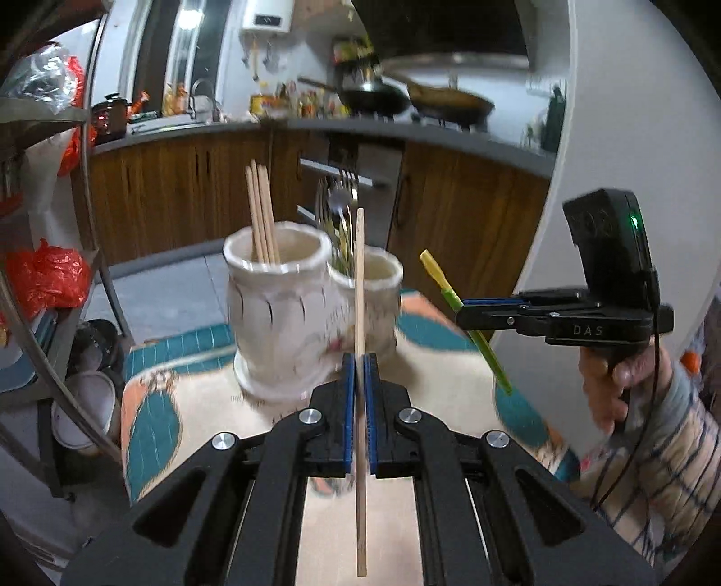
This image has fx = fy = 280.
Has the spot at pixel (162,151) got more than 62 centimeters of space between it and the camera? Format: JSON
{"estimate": true}
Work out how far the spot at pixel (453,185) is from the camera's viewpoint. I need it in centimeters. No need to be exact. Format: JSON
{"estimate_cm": 57}
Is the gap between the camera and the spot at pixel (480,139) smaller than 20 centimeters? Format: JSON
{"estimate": false}
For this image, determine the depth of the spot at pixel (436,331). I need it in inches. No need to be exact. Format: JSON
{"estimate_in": 15}
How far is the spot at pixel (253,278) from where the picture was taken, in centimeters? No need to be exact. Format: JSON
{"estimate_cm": 18}
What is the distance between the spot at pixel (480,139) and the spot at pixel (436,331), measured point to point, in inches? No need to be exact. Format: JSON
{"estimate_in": 15}
